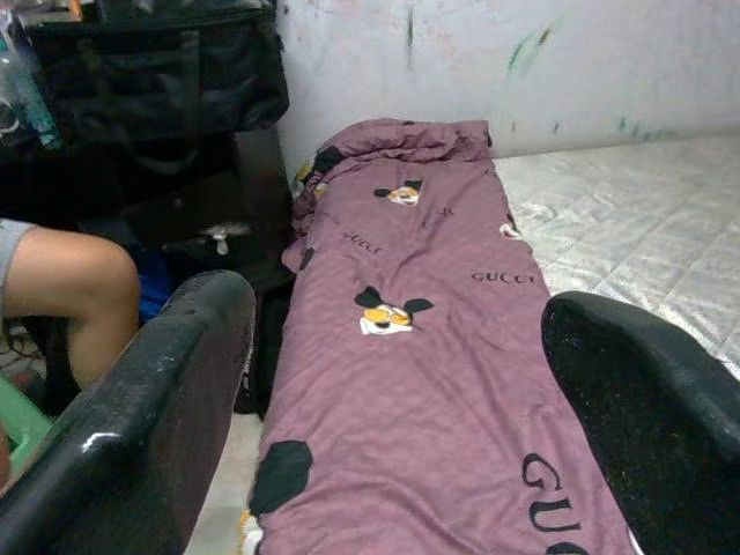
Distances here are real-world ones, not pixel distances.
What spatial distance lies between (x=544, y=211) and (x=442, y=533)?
2.536 feet

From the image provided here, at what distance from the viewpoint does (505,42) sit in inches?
48.21

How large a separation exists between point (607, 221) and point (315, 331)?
0.639 m

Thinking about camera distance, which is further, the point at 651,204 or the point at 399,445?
the point at 651,204

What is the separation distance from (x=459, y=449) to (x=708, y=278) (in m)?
0.539

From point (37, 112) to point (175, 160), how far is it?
35.1cm

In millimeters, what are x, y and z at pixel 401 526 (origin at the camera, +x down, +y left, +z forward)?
(237, -26, 441)

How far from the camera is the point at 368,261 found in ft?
2.886

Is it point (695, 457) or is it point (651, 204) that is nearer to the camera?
point (695, 457)

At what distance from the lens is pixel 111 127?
0.907 m

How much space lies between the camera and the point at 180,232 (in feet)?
3.541

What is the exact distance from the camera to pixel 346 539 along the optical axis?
435 millimetres

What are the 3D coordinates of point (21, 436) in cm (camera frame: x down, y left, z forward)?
(27.2, 59.5, 79.0)

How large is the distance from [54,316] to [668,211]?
45.68 inches

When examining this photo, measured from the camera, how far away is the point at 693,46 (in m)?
1.232

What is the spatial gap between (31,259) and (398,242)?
1.990ft

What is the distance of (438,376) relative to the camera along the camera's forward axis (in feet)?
2.022

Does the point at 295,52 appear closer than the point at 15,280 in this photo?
No

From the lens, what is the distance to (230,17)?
864 mm

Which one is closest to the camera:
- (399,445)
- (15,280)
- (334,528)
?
(334,528)

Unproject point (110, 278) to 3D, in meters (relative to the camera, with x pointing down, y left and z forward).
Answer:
(0.004, 0.423, 0.752)

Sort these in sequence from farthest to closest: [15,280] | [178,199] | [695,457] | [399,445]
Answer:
[178,199] → [15,280] → [399,445] → [695,457]

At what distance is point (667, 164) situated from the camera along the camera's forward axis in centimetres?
117.7
